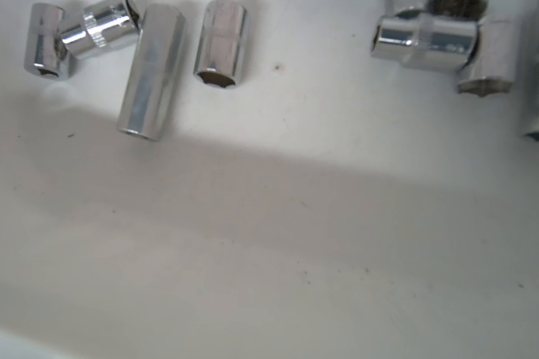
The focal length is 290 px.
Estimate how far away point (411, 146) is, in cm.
10.6
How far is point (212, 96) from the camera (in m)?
0.12
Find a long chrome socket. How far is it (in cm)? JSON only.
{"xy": [152, 80], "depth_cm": 11.2}
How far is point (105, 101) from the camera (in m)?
0.12
